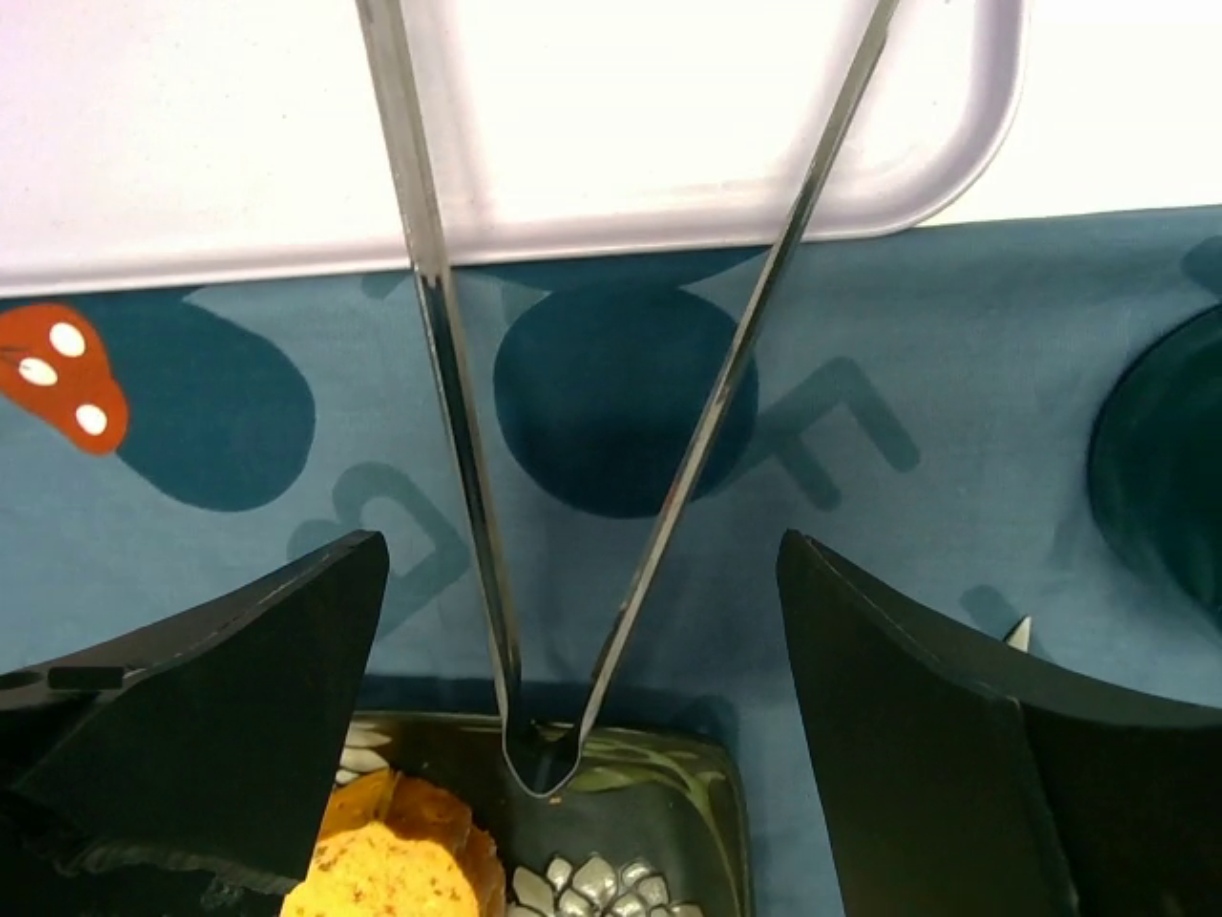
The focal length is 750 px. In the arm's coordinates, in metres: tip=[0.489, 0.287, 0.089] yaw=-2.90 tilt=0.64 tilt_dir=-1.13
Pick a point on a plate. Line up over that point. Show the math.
Plate: at (650, 824)
Going straight down, the gripper lands at: (623, 469)
Offset right in the picture ≈ 0.011 m
Offset up in the picture ≈ -0.115 m
Picture right, in the arm's axes = (cos(yaw), sin(yaw)) = (cos(-2.90), sin(-2.90)) = (-0.971, -0.239)
Picture up, in the arm's axes = (-sin(yaw), cos(yaw)) = (0.239, -0.971)
Move = offset right × picture right + offset up × picture up = 0.011 × (-0.971, -0.239) + (-0.115) × (0.239, -0.971) = (-0.038, 0.109) m
New position = tip + move = (0.489, 0.287) + (-0.038, 0.109) = (0.451, 0.396) m
Length of the move = √((-0.038)² + 0.109²) = 0.115 m
Already lined up (within 0.02 m)? 0.115 ≥ 0.02, so no
